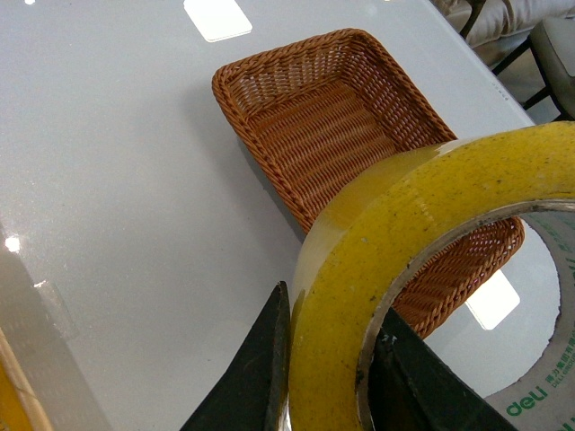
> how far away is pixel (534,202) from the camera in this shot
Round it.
3 in
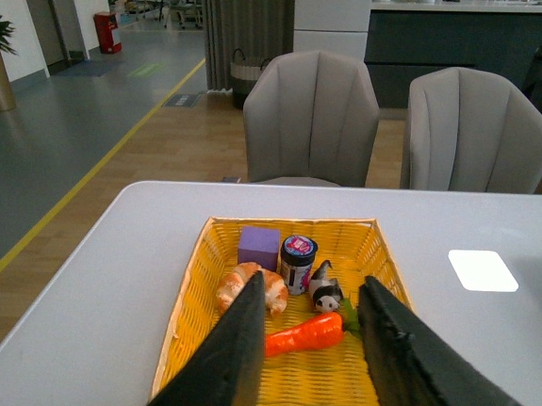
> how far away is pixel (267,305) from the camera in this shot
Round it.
20 in
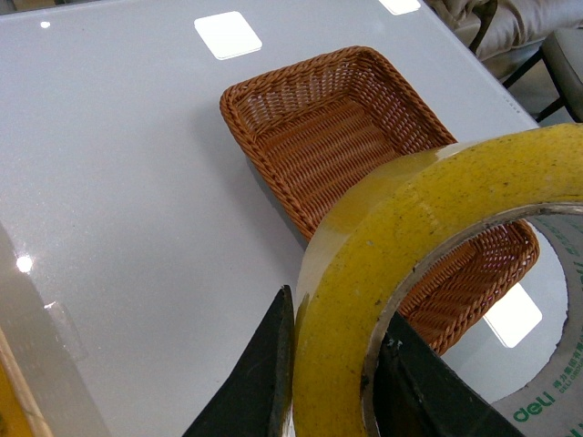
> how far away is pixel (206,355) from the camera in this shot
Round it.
13 in
